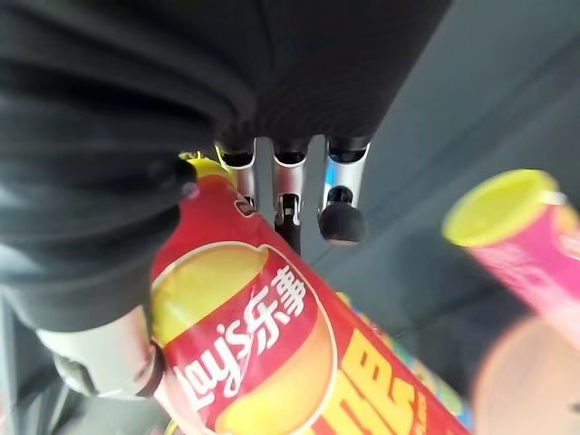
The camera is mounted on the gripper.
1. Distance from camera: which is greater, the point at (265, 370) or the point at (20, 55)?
When the point at (265, 370) and the point at (20, 55) are compared by camera distance, the farther is the point at (265, 370).
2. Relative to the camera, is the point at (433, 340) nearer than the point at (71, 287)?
no
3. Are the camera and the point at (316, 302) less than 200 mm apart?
yes
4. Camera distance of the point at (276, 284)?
The depth at the point at (276, 284) is 93 mm.
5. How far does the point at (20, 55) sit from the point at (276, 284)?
The distance separating the point at (276, 284) and the point at (20, 55) is roughly 77 mm.
